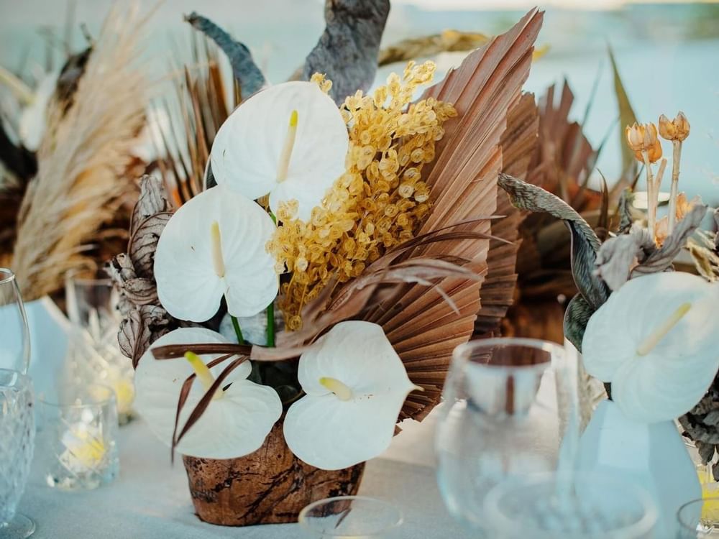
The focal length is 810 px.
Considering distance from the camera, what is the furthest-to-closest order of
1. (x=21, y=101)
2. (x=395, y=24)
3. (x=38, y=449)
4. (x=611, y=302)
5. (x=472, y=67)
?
(x=395, y=24) → (x=21, y=101) → (x=38, y=449) → (x=472, y=67) → (x=611, y=302)

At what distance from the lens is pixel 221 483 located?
56cm

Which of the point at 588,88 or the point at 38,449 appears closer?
the point at 38,449

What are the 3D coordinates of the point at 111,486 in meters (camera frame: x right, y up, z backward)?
(-0.20, -0.18, -0.66)

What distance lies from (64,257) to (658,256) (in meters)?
0.73

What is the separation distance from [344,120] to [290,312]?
0.13 m

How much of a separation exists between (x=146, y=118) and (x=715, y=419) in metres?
0.71

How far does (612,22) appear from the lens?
2.15 metres

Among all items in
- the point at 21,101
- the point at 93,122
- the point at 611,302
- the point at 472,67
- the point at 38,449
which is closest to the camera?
the point at 611,302

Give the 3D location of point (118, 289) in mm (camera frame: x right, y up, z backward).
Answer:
(-196, -16, -663)

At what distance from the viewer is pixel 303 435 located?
0.51m

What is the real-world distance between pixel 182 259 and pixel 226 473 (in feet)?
0.50

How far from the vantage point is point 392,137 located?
1.75ft

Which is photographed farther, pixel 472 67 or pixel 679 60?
pixel 679 60

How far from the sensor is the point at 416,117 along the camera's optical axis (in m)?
0.51

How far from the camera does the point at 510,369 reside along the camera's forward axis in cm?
41

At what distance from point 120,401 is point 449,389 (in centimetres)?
52

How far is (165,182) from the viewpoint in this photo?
72cm

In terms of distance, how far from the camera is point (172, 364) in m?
0.51

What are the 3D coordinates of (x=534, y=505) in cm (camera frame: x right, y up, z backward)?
(9, -12, -42)

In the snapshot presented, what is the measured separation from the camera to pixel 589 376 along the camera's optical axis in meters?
0.67

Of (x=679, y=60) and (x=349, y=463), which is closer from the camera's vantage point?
(x=349, y=463)

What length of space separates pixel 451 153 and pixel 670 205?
143 millimetres
